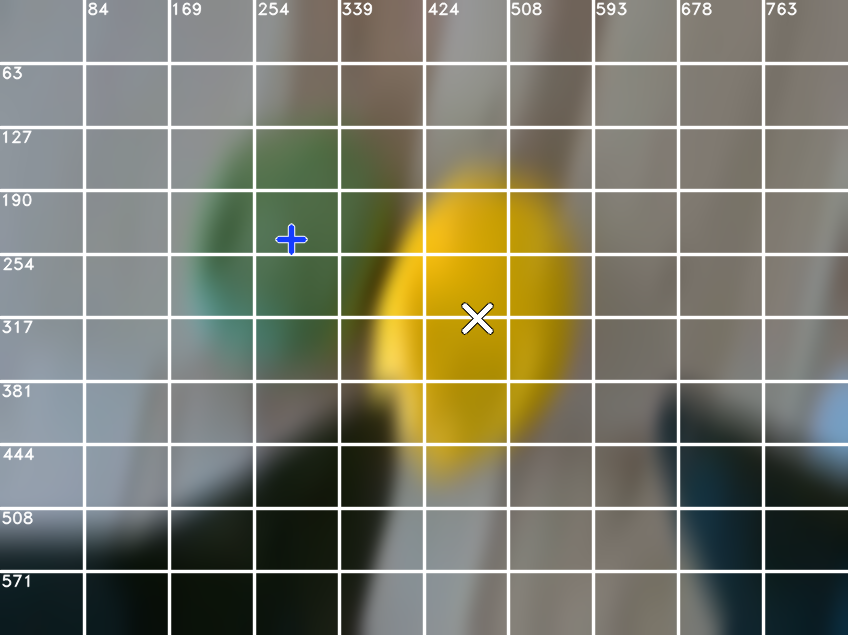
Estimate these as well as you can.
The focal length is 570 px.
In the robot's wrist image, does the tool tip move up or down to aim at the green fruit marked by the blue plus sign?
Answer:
Go up.
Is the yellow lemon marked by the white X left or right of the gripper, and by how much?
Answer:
It comes to 11 mm to the left.
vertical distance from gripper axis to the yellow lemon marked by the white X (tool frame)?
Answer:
I'd say 14 mm up.
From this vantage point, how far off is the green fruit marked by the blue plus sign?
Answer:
Roughly 120 mm.
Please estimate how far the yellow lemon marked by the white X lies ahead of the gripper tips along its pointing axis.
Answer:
Roughly 20 mm ahead of the tips.
